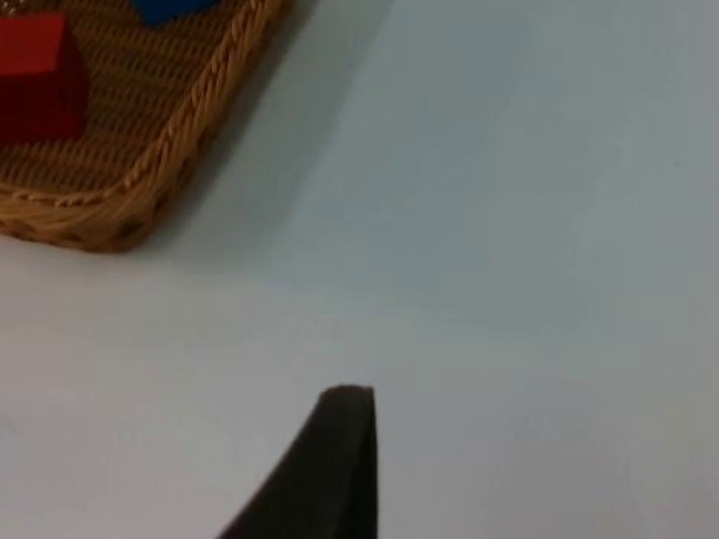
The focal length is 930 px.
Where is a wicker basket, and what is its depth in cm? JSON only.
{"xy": [148, 86], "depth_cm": 54.9}
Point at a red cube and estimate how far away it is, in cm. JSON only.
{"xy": [22, 69], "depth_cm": 48.3}
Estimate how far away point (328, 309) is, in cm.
45.9
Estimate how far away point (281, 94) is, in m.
0.558
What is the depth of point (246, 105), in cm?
55.3
